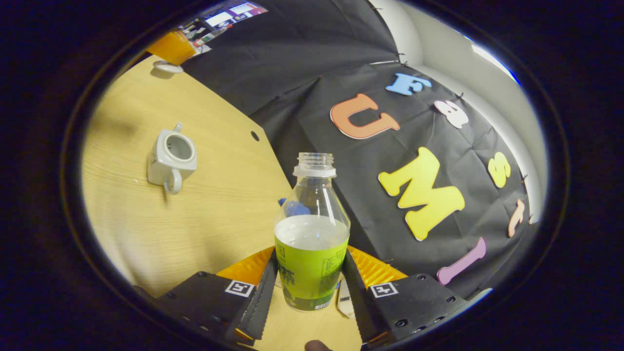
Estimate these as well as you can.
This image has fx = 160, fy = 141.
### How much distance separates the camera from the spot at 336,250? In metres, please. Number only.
0.098

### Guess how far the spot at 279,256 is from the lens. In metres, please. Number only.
0.107

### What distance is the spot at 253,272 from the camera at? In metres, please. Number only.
0.084

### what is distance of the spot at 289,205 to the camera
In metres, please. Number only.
0.114

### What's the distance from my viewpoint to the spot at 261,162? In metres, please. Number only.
0.587

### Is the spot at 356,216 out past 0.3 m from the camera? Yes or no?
yes

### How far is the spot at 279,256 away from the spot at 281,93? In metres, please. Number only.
1.061

